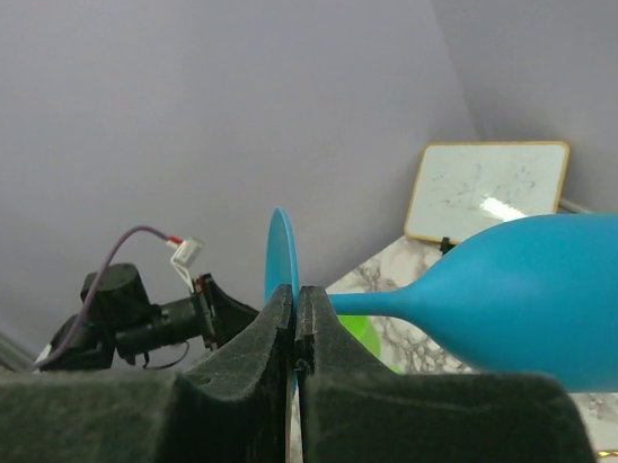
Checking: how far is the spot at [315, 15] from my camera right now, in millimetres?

790

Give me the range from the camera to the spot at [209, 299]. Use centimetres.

58.6

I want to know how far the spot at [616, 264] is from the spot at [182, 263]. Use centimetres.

51.6

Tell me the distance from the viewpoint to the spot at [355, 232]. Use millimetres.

1014

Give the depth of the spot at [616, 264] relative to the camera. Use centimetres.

16.2

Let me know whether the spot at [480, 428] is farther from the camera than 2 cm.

yes

